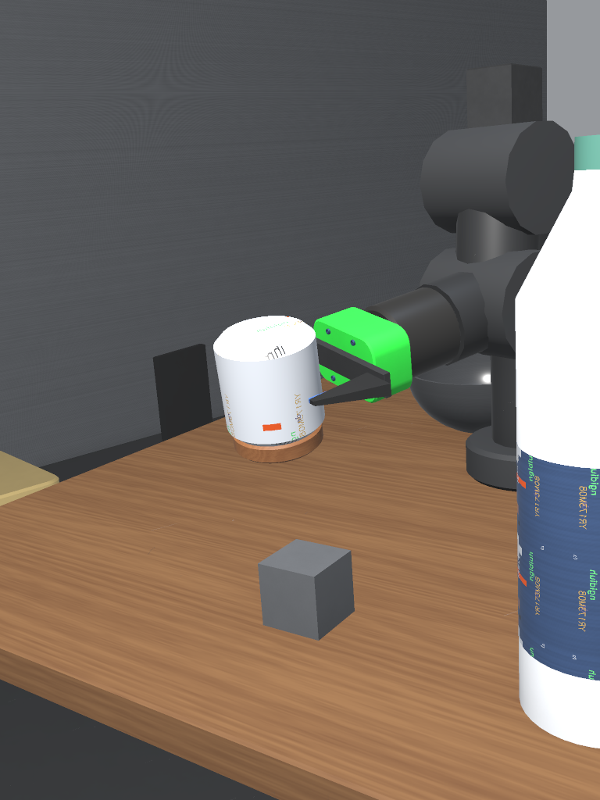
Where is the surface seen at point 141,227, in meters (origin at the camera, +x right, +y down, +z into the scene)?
(-0.688, -0.749, 3.925)

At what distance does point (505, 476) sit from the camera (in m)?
0.84

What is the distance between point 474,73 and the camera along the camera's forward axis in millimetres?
2437

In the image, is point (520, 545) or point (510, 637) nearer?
point (520, 545)

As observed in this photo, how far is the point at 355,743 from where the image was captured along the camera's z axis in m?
0.49

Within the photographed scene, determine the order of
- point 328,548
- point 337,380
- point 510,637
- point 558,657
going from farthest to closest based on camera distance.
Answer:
point 337,380 > point 328,548 > point 510,637 > point 558,657

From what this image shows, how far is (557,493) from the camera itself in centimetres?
45.2

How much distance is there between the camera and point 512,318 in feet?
2.45

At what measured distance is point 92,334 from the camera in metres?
3.84

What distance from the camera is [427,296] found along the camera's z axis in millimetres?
745

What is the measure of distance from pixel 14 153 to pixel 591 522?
11.359ft

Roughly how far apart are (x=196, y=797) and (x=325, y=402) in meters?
1.28

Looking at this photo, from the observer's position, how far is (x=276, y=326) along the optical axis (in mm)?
686

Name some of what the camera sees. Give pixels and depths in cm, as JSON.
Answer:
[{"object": "block", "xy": [306, 588], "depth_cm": 59.7}]

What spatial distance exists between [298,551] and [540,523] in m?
0.21

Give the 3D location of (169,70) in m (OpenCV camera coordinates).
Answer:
(-0.566, -1.424, 3.904)

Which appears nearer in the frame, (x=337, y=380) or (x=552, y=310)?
(x=552, y=310)

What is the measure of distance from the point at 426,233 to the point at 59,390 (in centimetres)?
238.6
